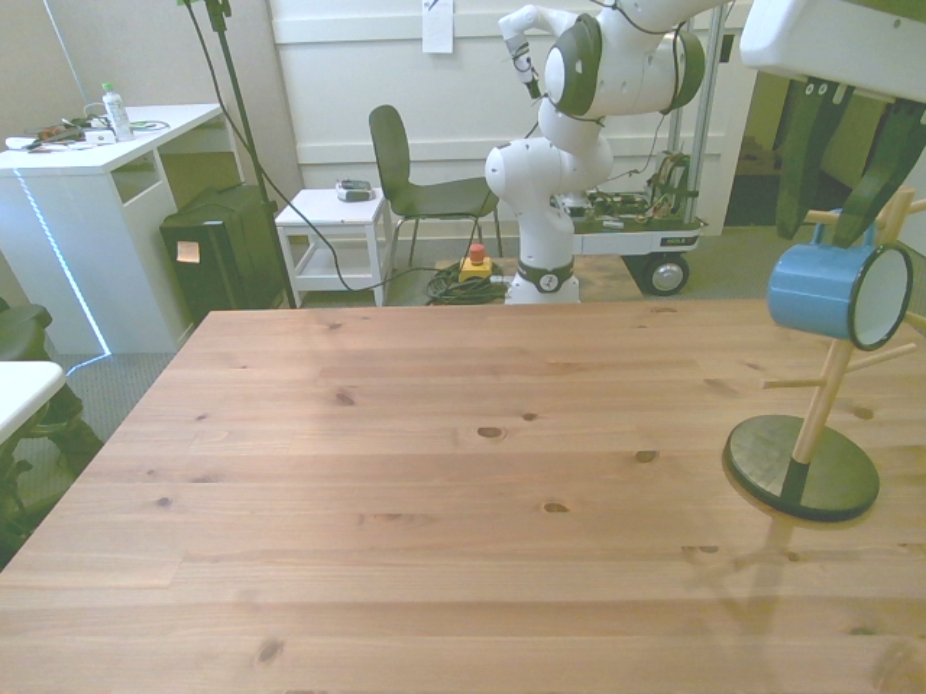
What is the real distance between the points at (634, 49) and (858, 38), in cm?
41.6
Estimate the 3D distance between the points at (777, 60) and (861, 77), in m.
0.058
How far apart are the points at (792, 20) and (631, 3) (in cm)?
38.7
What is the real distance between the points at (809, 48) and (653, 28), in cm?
39.2
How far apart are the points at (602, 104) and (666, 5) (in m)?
0.148
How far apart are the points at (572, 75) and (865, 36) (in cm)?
42.4
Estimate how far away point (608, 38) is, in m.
0.714
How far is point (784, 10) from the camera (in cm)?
33.3
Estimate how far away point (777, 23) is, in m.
0.336
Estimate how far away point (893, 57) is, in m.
0.353
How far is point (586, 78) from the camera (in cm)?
72.4
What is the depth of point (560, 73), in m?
0.737
